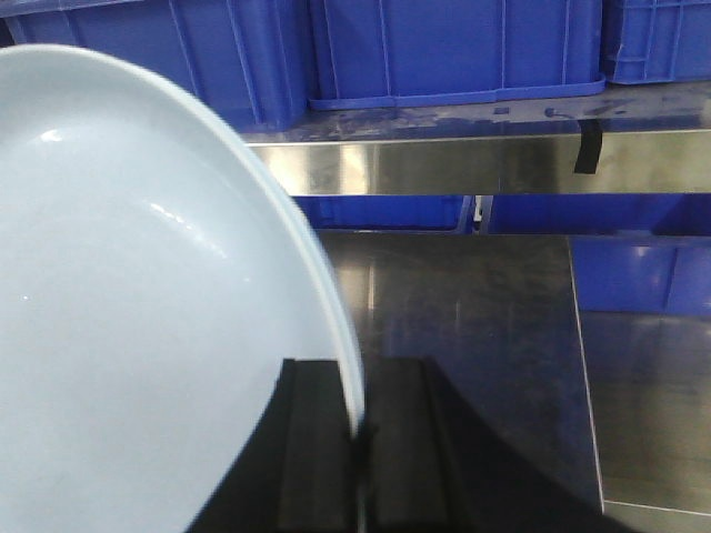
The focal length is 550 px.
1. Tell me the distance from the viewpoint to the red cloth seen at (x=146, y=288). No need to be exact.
Not in frame
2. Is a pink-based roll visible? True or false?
False
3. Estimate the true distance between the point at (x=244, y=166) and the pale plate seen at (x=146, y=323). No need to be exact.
52 mm
